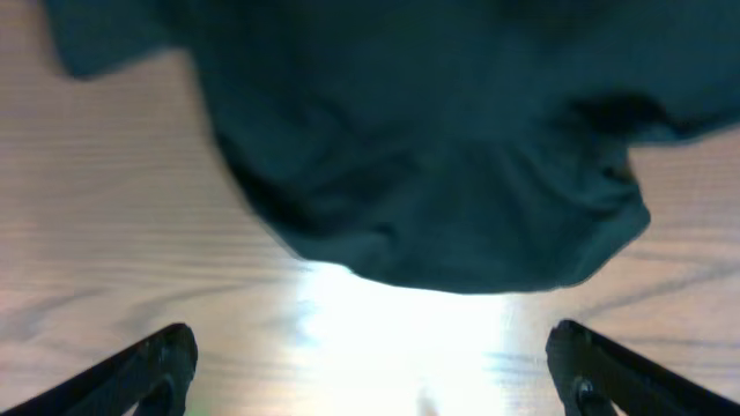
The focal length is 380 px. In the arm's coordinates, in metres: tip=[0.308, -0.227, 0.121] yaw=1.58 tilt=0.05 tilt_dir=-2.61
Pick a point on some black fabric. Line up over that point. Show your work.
Black fabric: at (430, 121)
Going straight down, the gripper lands at: (378, 178)
Offset right in the picture ≈ 0.027 m
Offset up in the picture ≈ 0.032 m
Picture right, in the arm's axes = (cos(yaw), sin(yaw)) = (cos(1.58), sin(1.58)) = (-0.009, 1.000)
Picture up, in the arm's axes = (-sin(yaw), cos(yaw)) = (-1.000, -0.009)
Move = offset right × picture right + offset up × picture up = 0.027 × (-0.009, 1.000) + 0.032 × (-1.000, -0.009) = (-0.032, 0.027) m
New position = tip + move = (0.308, -0.227) + (-0.032, 0.027) = (0.276, -0.200) m
Length of the move = √((-0.032)² + 0.027²) = 0.042 m
Lined up to begin with (within 0.02 m)? 0.042 ≥ 0.02, so no
